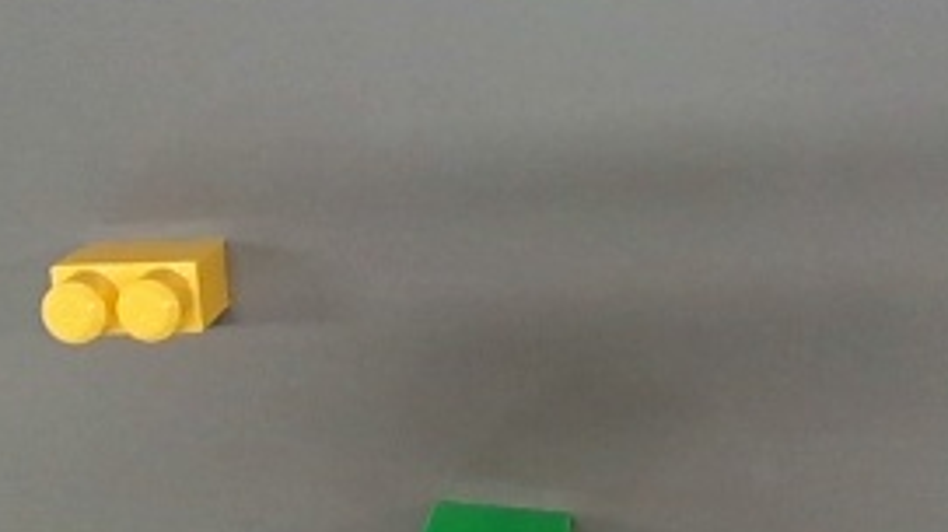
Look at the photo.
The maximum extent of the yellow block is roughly 2.8 in.
